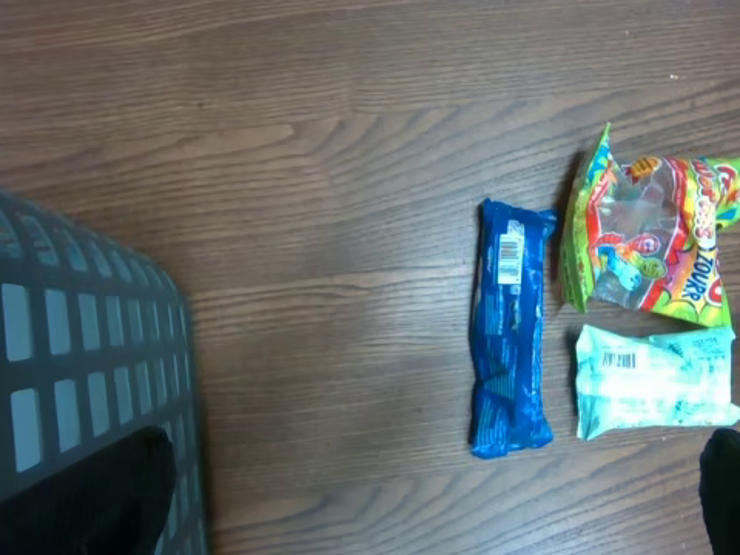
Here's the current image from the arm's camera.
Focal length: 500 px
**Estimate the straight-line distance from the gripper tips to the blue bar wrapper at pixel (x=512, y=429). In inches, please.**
The gap between the jaw tips and the blue bar wrapper at pixel (x=512, y=429) is about 10.8 in.

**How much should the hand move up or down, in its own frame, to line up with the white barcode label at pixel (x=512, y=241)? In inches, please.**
For the arm to point straight at the white barcode label at pixel (x=512, y=241), its up/down shift in the gripper frame is 2.5 in down.

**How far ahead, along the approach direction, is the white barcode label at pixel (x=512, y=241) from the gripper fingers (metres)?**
The gripper's remaining advance to be level with the white barcode label at pixel (x=512, y=241) is 0.267 m.

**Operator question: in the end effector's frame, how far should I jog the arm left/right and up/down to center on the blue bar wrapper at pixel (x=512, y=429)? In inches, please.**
The alignment correction needed for the blue bar wrapper at pixel (x=512, y=429) in the end effector's frame is 2.3 in right and 7.1 in down.

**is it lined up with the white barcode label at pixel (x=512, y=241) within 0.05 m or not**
No

